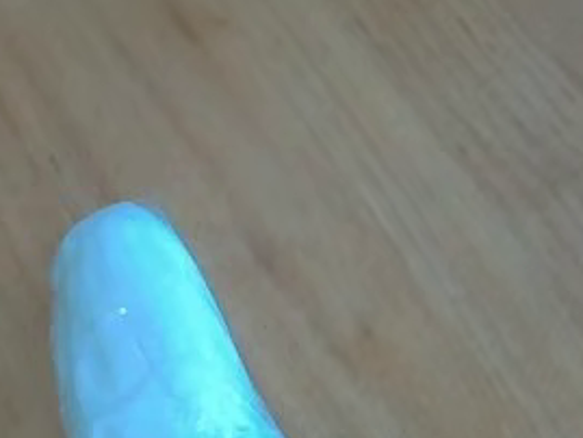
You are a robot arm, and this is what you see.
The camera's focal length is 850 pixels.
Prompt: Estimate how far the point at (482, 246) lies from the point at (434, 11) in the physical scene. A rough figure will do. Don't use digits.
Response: eight centimetres

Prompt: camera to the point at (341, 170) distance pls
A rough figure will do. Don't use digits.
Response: twenty-five centimetres

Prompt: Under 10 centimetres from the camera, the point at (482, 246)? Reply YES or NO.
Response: NO

